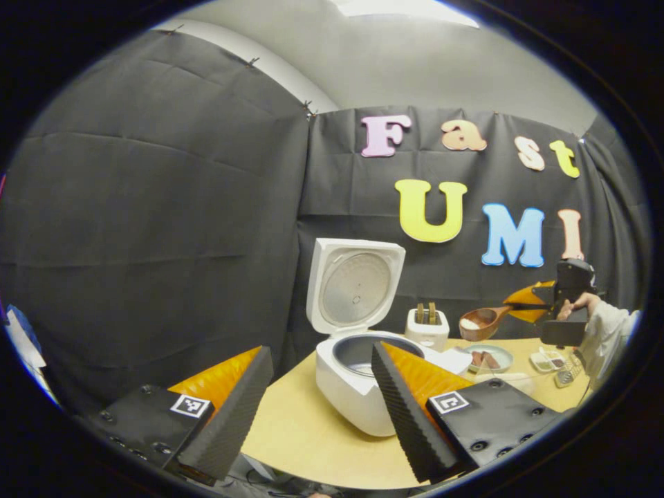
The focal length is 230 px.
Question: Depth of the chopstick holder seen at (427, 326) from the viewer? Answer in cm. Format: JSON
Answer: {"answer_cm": 56.0}

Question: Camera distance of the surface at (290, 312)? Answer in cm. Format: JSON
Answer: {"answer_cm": 120.7}

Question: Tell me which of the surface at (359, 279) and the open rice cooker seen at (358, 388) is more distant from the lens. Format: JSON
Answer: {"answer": "surface at (359, 279)"}

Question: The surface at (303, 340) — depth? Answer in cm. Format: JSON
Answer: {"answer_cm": 114.1}

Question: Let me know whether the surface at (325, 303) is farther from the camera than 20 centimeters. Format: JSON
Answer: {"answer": true}

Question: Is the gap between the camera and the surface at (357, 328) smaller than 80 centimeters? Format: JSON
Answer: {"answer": true}

